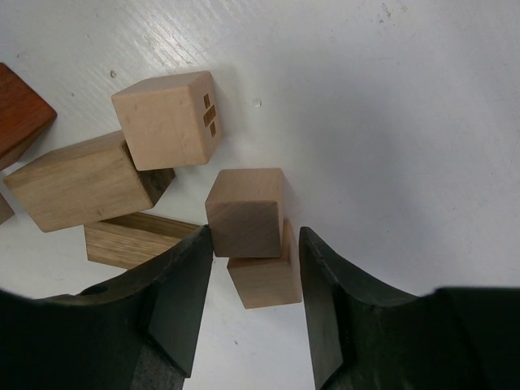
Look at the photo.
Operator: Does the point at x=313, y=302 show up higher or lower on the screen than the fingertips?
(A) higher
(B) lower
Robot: (B)
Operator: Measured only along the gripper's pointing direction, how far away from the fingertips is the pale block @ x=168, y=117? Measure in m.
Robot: 0.011 meters
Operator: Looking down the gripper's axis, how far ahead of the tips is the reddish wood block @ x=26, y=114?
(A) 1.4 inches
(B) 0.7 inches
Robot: (A)
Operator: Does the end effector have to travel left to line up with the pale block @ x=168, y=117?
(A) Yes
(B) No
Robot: (A)
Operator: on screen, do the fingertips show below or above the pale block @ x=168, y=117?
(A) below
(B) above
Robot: (A)
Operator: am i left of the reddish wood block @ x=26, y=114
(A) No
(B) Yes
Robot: (A)
